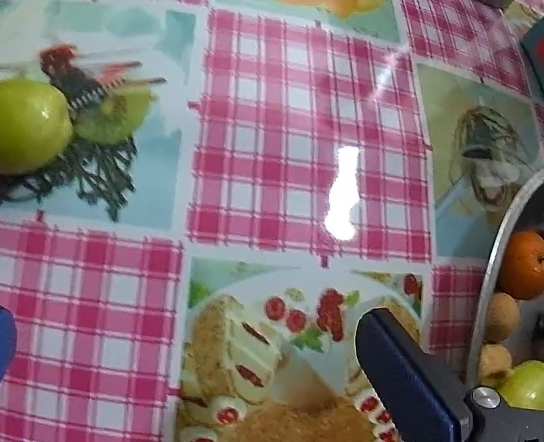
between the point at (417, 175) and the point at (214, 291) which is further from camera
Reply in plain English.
Comparing how far the point at (417, 175) and the point at (214, 291) are from the camera, the farther is the point at (417, 175).

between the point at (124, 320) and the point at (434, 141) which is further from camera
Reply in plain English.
Comparing how far the point at (124, 320) and the point at (434, 141) are from the camera, the farther is the point at (434, 141).

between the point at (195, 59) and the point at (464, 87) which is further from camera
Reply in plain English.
Comparing how far the point at (195, 59) and the point at (464, 87) are from the camera, the farther is the point at (464, 87).

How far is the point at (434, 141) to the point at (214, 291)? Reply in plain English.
The point at (434, 141) and the point at (214, 291) are 0.144 m apart.

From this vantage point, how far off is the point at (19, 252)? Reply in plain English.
The point at (19, 252) sits 0.143 m from the camera.

